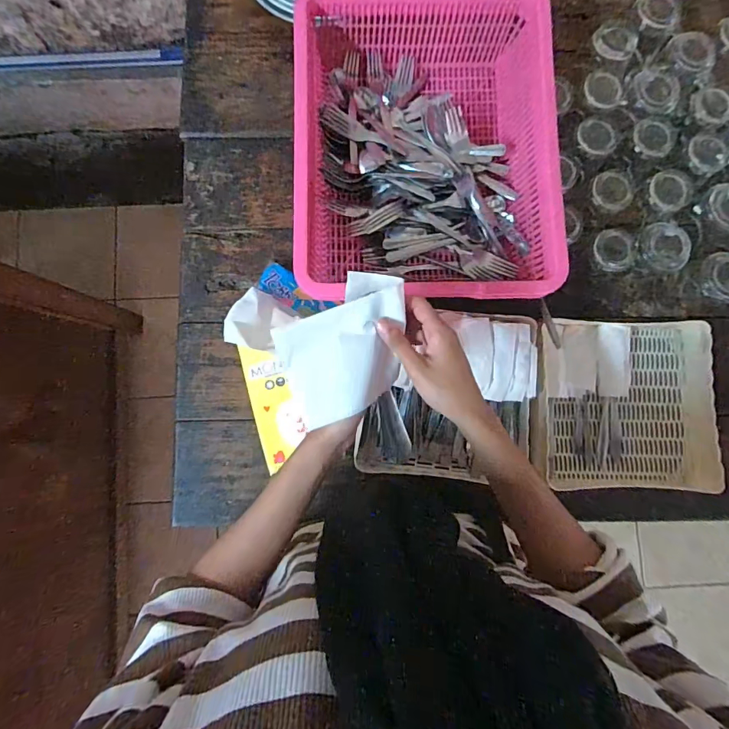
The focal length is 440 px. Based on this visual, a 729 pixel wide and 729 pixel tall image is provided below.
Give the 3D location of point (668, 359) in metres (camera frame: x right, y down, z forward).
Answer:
(0.407, -0.008, 0.605)

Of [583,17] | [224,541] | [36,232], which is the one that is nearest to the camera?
[224,541]

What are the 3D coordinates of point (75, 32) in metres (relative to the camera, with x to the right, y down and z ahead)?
(-0.748, -0.857, 1.068)

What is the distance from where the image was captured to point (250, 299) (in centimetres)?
53.3

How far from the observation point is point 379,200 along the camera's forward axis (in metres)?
0.58

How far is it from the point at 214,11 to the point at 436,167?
1.395 ft

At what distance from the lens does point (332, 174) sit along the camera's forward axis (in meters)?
0.58

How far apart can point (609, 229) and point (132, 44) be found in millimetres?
1266

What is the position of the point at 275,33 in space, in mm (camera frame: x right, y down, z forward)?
(-133, -489, 621)

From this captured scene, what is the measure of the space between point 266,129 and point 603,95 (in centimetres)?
45.2

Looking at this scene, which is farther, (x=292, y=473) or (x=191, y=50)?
(x=191, y=50)

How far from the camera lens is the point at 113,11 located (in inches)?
39.76

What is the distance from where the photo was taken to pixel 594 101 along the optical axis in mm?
546

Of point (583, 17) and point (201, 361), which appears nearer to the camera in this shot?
point (201, 361)

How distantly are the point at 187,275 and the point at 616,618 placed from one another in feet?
1.95

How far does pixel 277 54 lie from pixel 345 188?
0.24 meters

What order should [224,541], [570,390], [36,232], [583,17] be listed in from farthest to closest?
1. [36,232]
2. [583,17]
3. [570,390]
4. [224,541]

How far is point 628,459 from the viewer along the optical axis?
59.5cm

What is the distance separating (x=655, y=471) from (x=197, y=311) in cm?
65.1

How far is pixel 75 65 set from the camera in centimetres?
115.1

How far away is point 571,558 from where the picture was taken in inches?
14.10

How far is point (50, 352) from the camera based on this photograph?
0.88m

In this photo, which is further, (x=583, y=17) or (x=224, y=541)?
(x=583, y=17)
